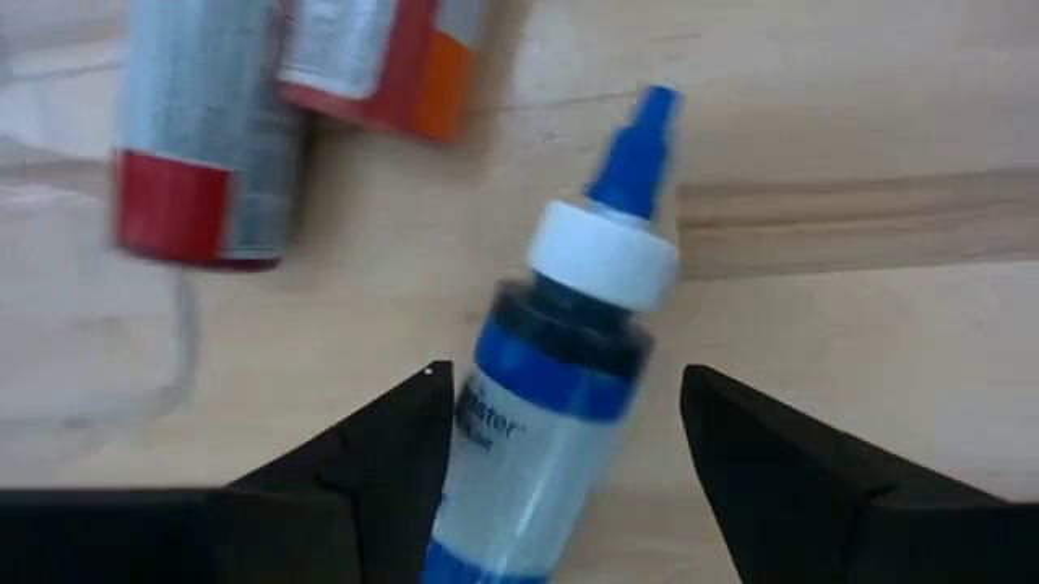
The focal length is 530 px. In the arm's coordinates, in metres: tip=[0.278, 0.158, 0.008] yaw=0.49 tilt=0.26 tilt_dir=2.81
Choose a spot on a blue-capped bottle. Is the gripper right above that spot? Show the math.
Blue-capped bottle: pixel (570, 325)
Going straight down, the gripper lands at: (572, 383)
Offset right in the image ~ 0.000 m
Offset up in the image ~ 0.015 m
Image right, in the arm's axes = (cos(yaw), sin(yaw)) = (cos(0.49), sin(0.49)) = (0.882, 0.471)
Image up, in the arm's axes = (-sin(yaw), cos(yaw)) = (-0.471, 0.882)
Move = offset right * image right + offset up * image up = 0.000 * (0.882, 0.471) + 0.015 * (-0.471, 0.882) = (-0.007, 0.013) m
New position = tip + move = (0.278, 0.158) + (-0.007, 0.013) = (0.271, 0.171) m
Distance to move = sqrt((-0.007)**2 + 0.013**2) = 0.015 m
Lined up (within 0.02 m)? 0.015 < 0.02, so yes
